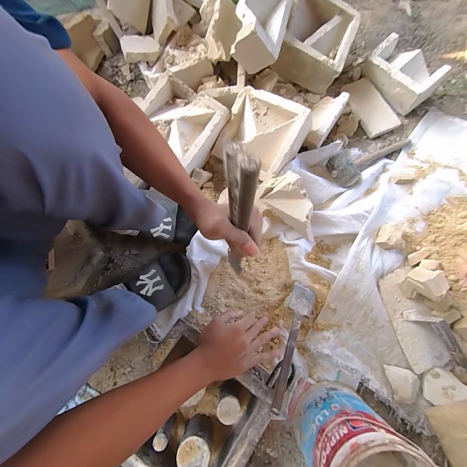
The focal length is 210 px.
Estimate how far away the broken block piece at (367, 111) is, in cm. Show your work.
Opposite edges: (355, 81), (386, 133)
True size across the line of sight: about 19.5 cm
Size in the image = sqrt((386 - 355)^2 + (133 - 81)^2) = 61 px
Depth = focal length * true size / size in the image = 210 * 19.5 / 61 = 67.1 cm
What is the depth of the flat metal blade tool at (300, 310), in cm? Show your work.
Opposite edges: (304, 287), (276, 415)
True size across the line of sight: about 29.0 cm
Size in the image = sqrt((304 - 276)^2 + (415 - 287)^2) = 131 px
Depth = focal length * true size / size in the image = 210 * 29.0 / 131 = 46.5 cm
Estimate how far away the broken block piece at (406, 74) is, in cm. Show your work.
Opposite edges: (375, 47), (431, 94)
True size across the line of sight: about 22.7 cm
Size in the image = sqrt((431 - 375)^2 + (94 - 47)^2) = 73 px
Depth = focal length * true size / size in the image = 210 * 22.7 / 73 = 65.3 cm
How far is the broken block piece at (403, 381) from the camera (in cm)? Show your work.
Opposite edges: (402, 368), (402, 402)
True size across the line of sight: about 8.0 cm
Size in the image = 402 - 368 = 34 px
Depth = focal length * true size / size in the image = 210 * 8.0 / 34 = 49.4 cm
